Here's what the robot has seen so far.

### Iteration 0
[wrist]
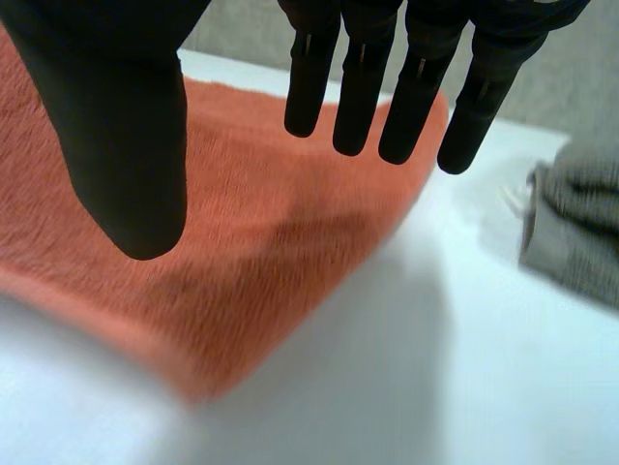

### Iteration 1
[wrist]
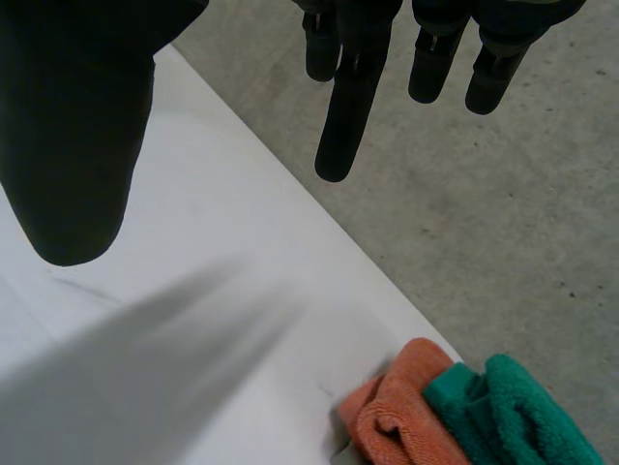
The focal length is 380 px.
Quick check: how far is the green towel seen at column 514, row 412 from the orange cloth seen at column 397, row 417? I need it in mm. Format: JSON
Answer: {"value_mm": 75}
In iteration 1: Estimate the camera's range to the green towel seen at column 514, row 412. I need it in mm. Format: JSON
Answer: {"value_mm": 246}
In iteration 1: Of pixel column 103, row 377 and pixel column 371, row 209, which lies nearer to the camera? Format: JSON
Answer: {"value": "pixel column 103, row 377"}
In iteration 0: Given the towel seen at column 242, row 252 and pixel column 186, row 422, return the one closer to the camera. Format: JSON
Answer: {"value": "pixel column 186, row 422"}
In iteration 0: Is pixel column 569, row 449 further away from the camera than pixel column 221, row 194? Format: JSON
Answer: {"value": false}
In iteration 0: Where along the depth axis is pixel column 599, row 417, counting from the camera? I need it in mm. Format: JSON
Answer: {"value_mm": 151}
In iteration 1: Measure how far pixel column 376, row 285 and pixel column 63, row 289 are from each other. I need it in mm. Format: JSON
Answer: {"value_mm": 483}
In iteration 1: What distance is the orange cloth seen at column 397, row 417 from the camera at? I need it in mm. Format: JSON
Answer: {"value_mm": 250}
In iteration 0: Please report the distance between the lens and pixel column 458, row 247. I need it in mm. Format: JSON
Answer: {"value_mm": 240}
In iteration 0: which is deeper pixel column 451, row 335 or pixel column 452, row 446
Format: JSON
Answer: {"value": "pixel column 451, row 335"}
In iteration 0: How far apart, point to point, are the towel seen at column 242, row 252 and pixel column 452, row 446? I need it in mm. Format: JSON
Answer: {"value_mm": 126}
